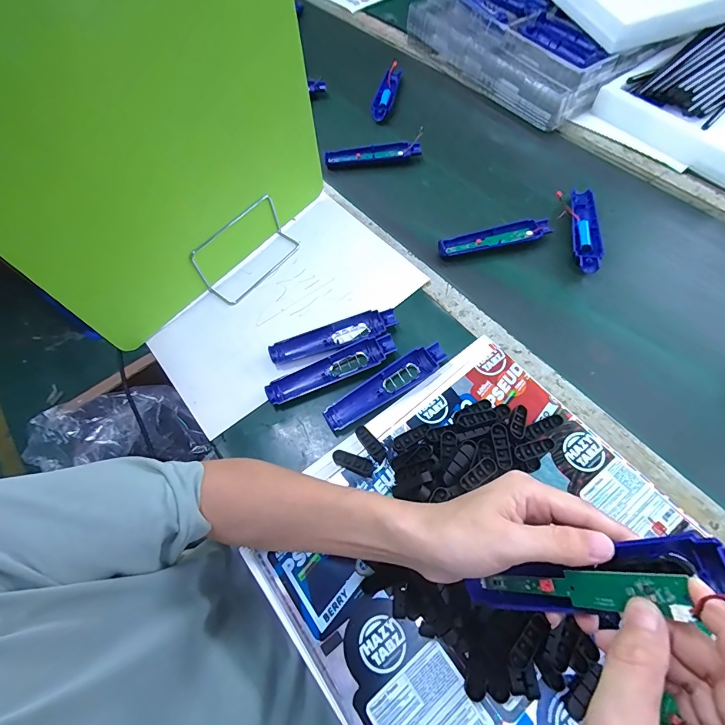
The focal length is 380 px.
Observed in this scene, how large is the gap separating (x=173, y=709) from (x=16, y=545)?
0.161m

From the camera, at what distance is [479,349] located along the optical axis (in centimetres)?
48.2

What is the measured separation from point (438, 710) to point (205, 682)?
0.200 m

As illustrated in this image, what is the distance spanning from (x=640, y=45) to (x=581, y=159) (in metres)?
0.222

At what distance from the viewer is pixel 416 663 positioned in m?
0.343

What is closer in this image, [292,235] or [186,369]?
[186,369]

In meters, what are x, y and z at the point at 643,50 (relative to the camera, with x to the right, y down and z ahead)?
(0.505, -0.561, 0.678)

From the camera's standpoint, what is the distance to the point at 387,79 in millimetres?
785

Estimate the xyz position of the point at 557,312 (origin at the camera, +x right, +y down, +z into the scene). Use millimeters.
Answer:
(276, -70, 534)

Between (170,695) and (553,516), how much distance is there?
298 mm

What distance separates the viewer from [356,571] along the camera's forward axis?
379mm

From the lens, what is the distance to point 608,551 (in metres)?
0.222

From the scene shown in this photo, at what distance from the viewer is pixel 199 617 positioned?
359mm

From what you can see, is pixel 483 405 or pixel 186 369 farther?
pixel 186 369

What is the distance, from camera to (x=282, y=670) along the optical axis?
1.380 feet

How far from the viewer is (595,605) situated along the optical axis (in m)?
0.218

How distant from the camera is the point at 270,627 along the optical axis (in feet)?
1.528

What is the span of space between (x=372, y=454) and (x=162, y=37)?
388 mm

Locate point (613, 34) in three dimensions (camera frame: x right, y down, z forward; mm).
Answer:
(435, -568, 653)

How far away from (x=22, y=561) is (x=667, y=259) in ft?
2.563

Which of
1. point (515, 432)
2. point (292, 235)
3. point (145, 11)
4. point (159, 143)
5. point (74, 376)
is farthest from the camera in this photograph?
point (74, 376)

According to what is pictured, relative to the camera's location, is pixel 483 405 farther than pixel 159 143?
Yes

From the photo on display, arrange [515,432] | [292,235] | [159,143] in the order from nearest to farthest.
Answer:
[159,143], [515,432], [292,235]
